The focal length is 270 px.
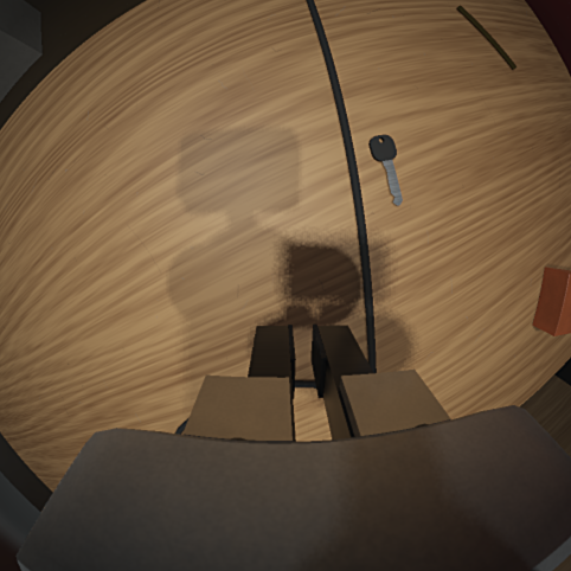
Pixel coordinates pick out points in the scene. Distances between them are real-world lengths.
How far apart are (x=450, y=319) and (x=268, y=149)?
0.627 feet

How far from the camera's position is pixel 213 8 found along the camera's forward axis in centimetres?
12.5

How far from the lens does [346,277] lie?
18.1 cm

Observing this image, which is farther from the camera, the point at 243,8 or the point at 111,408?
the point at 111,408

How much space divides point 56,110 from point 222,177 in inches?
7.25

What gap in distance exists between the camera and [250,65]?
142 mm

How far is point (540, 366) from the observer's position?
0.705 feet

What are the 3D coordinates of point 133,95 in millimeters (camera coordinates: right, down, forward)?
(-115, -142, 143)

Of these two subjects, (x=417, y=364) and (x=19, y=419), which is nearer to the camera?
(x=417, y=364)

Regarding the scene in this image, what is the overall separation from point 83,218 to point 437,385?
0.33 meters

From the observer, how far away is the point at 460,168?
162 mm

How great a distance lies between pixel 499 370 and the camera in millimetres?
209

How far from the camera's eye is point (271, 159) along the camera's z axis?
0.526ft

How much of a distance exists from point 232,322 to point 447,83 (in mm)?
256

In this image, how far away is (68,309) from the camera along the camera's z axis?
0.18 meters

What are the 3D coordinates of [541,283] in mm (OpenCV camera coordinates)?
(265, 2, 187)
